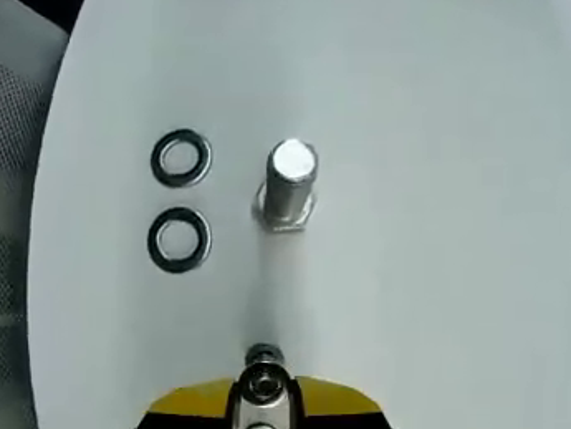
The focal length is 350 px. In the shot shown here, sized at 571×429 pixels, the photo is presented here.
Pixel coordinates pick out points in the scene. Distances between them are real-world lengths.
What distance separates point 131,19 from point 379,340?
28.1 centimetres

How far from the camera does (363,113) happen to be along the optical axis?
20.8 centimetres

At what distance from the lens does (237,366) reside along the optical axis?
0.166 metres

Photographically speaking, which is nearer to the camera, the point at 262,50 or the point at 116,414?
the point at 116,414

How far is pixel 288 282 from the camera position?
179 millimetres

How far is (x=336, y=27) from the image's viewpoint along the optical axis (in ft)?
0.742

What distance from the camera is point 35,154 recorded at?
21.7 centimetres

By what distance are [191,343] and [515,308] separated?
0.650ft

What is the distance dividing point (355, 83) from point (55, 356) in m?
0.251

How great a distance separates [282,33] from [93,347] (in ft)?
0.767

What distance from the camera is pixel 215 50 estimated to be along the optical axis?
0.706 feet

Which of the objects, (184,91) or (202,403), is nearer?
(202,403)

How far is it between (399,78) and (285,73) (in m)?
0.078

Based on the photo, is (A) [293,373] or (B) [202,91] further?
(B) [202,91]

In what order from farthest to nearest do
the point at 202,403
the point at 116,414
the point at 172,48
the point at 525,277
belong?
the point at 172,48
the point at 525,277
the point at 116,414
the point at 202,403

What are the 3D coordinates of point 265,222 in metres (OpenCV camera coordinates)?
(-0.010, 0.004, 0.186)

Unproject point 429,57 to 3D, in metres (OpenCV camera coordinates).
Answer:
(0.109, -0.116, 0.226)

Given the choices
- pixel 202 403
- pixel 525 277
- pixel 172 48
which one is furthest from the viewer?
pixel 172 48

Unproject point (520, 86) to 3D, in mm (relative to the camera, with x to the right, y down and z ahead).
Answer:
(198, -106, 228)

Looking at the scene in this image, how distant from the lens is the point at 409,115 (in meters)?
0.210

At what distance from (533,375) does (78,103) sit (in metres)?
0.362

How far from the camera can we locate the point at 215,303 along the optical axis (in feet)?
0.572

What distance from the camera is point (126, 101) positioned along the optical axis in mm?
202
